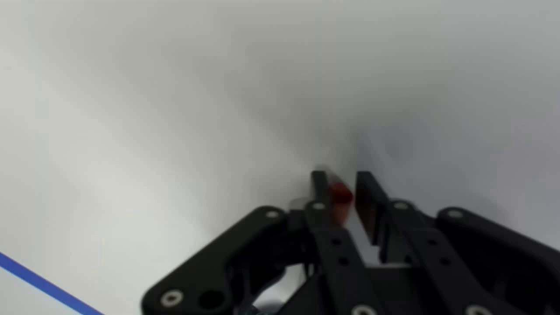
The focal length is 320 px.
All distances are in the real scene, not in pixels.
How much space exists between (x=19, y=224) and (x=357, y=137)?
277 millimetres

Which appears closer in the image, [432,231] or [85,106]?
[432,231]

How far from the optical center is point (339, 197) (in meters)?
0.178

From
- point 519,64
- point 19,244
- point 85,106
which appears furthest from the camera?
point 19,244

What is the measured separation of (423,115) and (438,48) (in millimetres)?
32

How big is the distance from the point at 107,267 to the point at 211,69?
8.23 inches

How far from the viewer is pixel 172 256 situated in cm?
25.0

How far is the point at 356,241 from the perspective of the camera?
209 millimetres

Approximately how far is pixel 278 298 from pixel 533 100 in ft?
0.700

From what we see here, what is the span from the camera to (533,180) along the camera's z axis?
16.8 cm

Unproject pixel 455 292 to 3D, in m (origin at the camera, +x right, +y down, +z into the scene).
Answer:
(0.041, 0.031, 0.075)

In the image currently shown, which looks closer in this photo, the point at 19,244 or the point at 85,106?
the point at 85,106

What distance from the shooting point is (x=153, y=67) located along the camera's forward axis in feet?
0.553

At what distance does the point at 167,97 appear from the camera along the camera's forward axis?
17.7cm

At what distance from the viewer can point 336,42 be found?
0.147 metres

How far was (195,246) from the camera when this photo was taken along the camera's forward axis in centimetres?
23.9

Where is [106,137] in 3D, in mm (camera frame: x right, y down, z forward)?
(-108, -13, 198)

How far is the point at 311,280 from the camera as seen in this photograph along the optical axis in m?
0.091

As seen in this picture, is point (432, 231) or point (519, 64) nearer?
point (432, 231)

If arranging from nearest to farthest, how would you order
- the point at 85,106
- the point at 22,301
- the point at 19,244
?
the point at 85,106 → the point at 19,244 → the point at 22,301

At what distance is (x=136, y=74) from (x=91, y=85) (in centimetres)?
3.0

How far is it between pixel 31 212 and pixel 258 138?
0.202 metres

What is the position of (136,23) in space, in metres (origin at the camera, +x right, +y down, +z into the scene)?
(-0.071, -0.066, 0.157)
